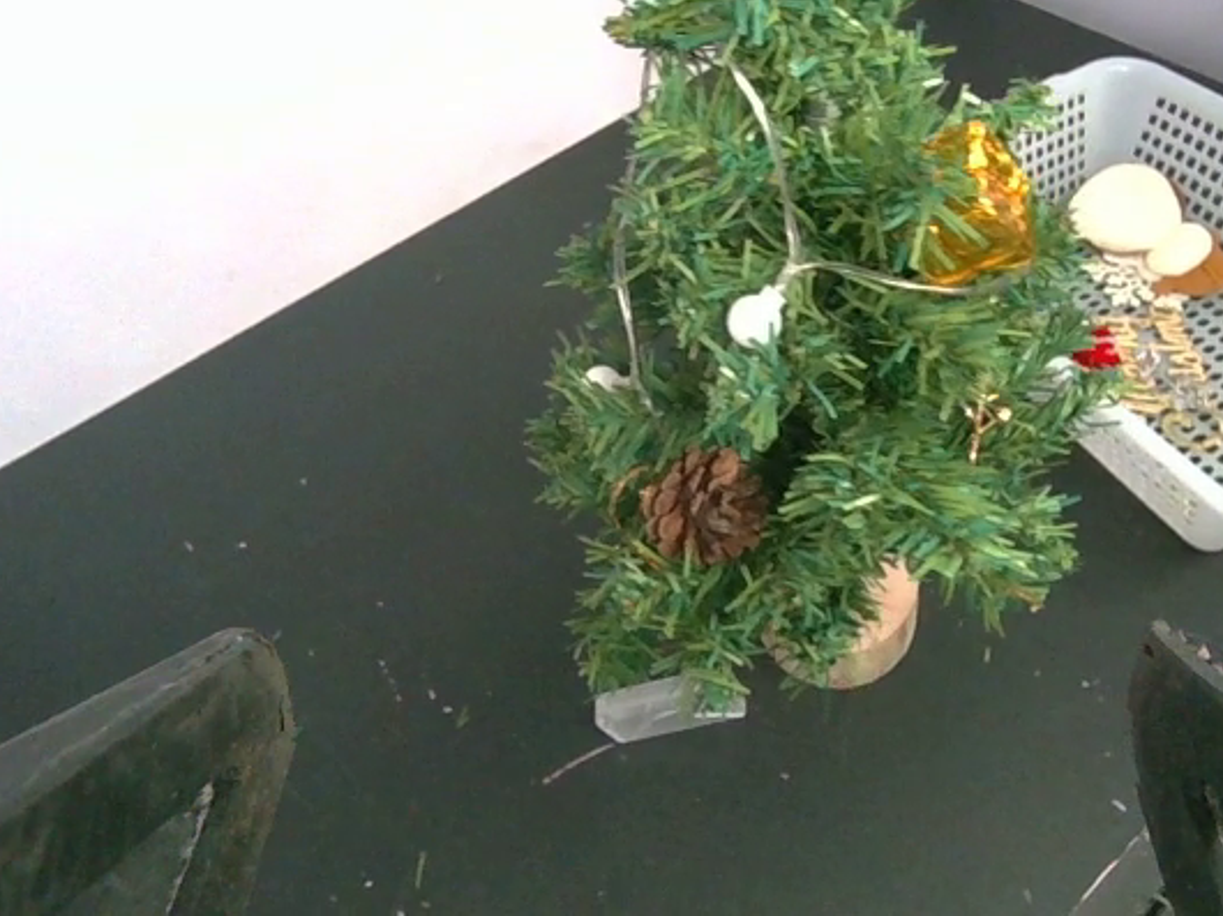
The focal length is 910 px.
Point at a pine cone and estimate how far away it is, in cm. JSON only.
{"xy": [700, 504], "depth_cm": 30.6}
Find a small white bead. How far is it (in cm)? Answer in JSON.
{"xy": [755, 314], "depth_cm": 25.6}
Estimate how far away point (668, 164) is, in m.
0.26
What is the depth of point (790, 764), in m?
0.49
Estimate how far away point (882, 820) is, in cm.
46.7
